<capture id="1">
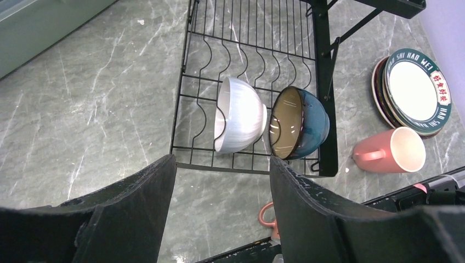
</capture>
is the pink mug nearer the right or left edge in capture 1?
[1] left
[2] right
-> [2] right
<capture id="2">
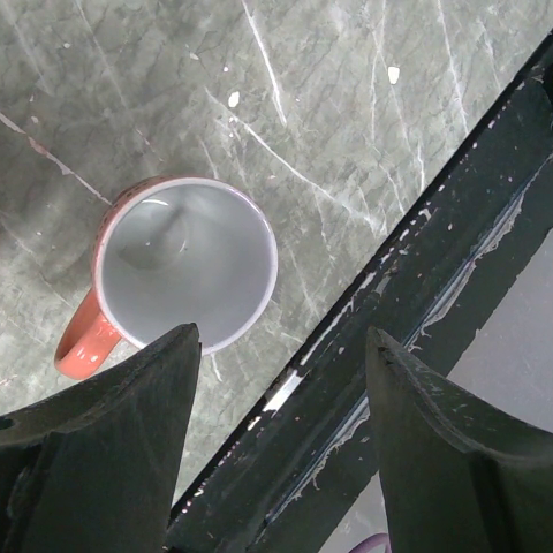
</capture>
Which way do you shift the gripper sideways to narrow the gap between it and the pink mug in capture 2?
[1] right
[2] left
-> [2] left
